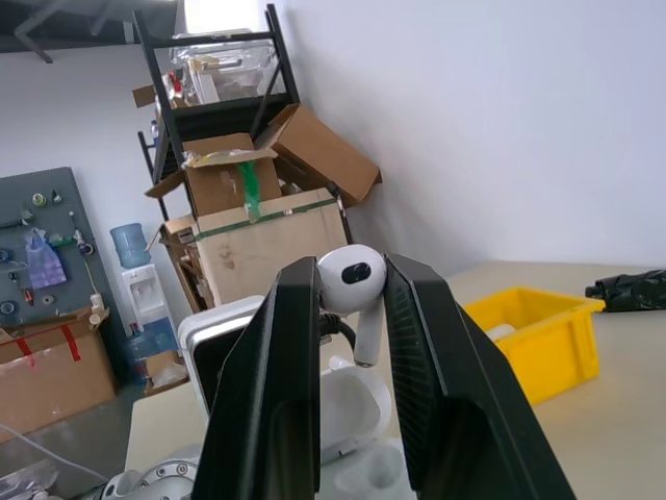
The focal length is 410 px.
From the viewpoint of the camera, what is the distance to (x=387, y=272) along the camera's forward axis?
96mm

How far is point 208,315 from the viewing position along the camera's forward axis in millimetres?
178

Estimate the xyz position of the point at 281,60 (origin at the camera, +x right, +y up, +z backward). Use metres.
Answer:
(-0.155, 0.653, -1.417)

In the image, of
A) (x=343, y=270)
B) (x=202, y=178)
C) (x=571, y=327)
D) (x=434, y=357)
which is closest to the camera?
(x=434, y=357)

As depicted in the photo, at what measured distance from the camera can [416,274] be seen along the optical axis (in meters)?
0.084

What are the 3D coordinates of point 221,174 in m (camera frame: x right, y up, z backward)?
(-0.267, 0.189, -1.039)

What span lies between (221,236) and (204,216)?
0.064 meters

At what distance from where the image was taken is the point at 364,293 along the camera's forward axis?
95mm

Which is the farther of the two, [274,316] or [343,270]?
[343,270]

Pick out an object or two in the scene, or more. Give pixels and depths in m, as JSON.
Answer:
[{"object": "earbud", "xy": [353, 282], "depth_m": 0.095}]

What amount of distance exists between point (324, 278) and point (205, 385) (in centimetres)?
10.2

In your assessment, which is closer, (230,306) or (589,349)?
(230,306)

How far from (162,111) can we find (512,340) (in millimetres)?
1152

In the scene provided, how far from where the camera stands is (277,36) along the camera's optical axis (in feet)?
4.592

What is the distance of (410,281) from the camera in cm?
7.8

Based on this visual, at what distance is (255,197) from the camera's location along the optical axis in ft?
3.456

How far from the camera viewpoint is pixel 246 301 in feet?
0.601
